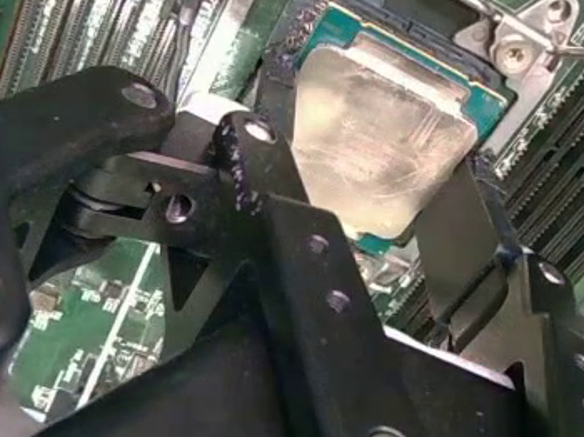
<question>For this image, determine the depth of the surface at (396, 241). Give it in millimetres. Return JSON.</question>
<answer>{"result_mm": 172}</answer>
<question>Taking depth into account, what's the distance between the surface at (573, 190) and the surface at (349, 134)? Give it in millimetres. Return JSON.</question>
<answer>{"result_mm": 66}</answer>
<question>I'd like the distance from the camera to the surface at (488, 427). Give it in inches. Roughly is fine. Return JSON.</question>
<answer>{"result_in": 3}</answer>
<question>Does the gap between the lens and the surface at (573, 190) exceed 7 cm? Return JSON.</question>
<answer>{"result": true}</answer>
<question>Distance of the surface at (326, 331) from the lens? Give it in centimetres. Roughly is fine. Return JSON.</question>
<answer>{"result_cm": 7}</answer>
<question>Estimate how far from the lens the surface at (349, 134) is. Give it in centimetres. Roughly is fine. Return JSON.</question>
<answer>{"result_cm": 15}</answer>
